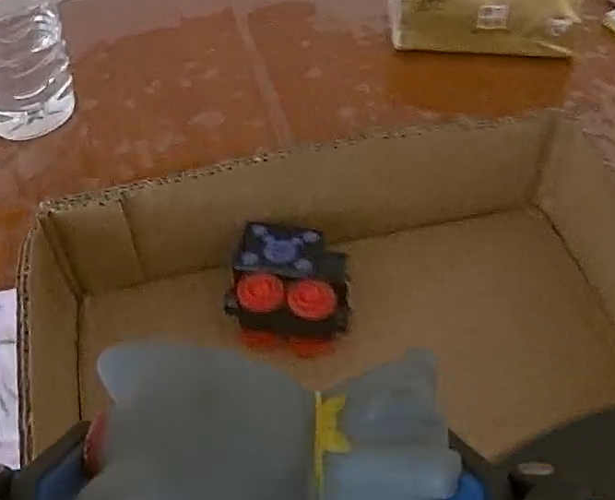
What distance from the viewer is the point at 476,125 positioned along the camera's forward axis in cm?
30.0

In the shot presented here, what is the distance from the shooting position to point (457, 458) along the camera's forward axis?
116 mm

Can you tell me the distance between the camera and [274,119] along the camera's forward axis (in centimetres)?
41.2

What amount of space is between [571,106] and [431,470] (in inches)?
14.56

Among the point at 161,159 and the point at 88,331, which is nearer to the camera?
the point at 88,331

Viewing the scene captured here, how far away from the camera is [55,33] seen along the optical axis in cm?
37.2

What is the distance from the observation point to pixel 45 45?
1.212 feet

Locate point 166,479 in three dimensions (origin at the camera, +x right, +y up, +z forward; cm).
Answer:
(-2.4, -3.9, 11.2)

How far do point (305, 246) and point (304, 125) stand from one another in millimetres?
137

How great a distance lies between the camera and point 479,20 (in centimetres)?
43.2

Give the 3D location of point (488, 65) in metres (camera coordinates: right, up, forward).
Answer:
(0.125, 0.126, 0.448)

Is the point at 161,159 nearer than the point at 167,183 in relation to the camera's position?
No

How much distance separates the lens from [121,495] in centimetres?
10.8

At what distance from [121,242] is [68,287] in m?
0.032

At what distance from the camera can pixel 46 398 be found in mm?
227

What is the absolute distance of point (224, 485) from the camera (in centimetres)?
11.4

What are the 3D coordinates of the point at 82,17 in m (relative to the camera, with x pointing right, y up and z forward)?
(-0.174, 0.183, 0.497)

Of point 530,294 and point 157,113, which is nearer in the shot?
point 530,294

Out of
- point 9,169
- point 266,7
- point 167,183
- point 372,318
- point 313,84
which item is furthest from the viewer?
point 266,7

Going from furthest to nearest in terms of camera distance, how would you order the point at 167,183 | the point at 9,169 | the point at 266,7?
the point at 266,7, the point at 9,169, the point at 167,183

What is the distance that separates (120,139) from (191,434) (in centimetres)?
31.4

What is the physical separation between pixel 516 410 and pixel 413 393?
6.63 inches

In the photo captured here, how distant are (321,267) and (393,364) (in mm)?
156
